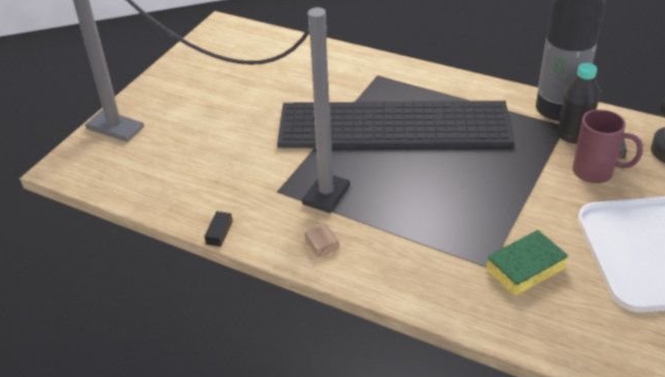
dist the mug at (602, 147) to the tray at (662, 252) (m) = 0.19
the tray at (662, 252) distance from viewpoint (m) = 1.27
depth to the block at (322, 240) (m) = 1.29
pixel (116, 233)/the mug at (602, 147) closer to camera = mug at (602, 147)
the keyboard at (400, 124) distance from lens (m) = 1.51
camera depth of pixel (590, 353) (m) = 1.14
